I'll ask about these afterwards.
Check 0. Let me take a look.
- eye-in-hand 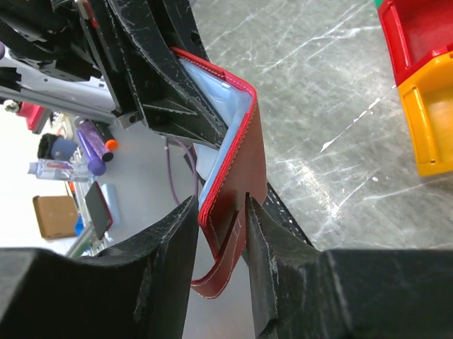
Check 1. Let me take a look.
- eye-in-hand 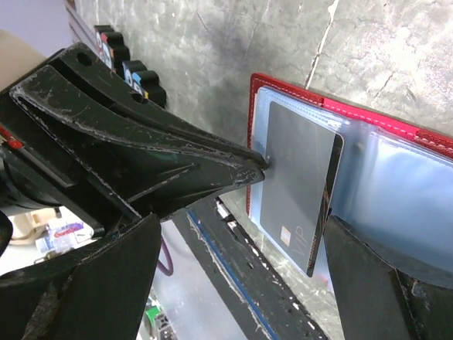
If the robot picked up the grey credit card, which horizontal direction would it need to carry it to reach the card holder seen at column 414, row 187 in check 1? Right
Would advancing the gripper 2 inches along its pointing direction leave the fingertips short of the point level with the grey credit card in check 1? No
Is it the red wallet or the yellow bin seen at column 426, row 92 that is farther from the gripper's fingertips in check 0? The yellow bin
